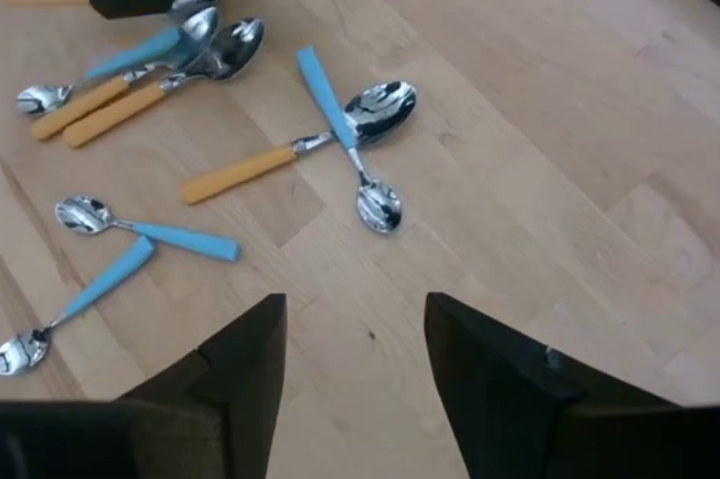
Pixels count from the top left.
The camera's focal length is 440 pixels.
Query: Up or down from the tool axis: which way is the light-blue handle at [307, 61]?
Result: up
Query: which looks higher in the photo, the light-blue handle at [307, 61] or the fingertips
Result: The light-blue handle at [307, 61].
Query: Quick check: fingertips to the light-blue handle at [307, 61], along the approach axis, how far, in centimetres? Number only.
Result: 26.7
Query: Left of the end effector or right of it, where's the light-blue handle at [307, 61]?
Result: left
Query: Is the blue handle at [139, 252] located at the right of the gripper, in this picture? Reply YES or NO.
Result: NO.
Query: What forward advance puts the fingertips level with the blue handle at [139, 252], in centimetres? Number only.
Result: 21.5
